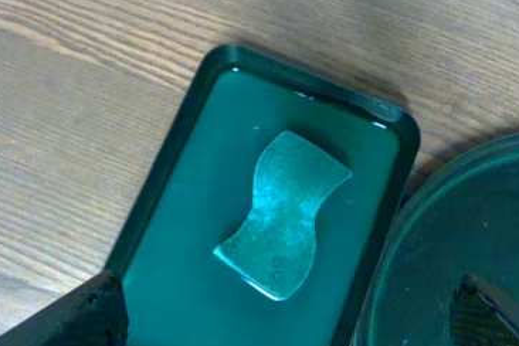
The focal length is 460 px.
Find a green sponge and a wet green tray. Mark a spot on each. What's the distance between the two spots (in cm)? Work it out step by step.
Green sponge: pixel (268, 250), depth ≈ 36.1 cm
Wet green tray: pixel (219, 338), depth ≈ 35.9 cm
Offset across the image ≈ 7.9 cm
Depth offset = 36.1 - 35.9 = 0.2 cm
Distance = √(offset across the image² + depth offset²) = √(7.9² + 0.2²) = 7.9 cm
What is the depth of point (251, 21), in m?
0.433
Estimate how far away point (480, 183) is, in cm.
39.1
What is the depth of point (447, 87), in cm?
42.4
